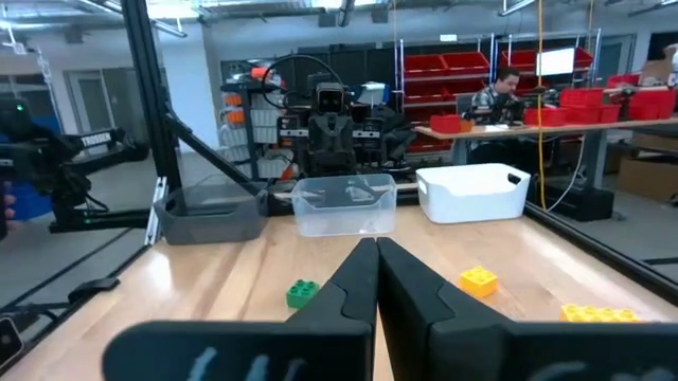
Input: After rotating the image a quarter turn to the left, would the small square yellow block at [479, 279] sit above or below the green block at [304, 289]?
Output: above
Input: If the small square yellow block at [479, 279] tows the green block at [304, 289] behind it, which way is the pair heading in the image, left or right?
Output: right
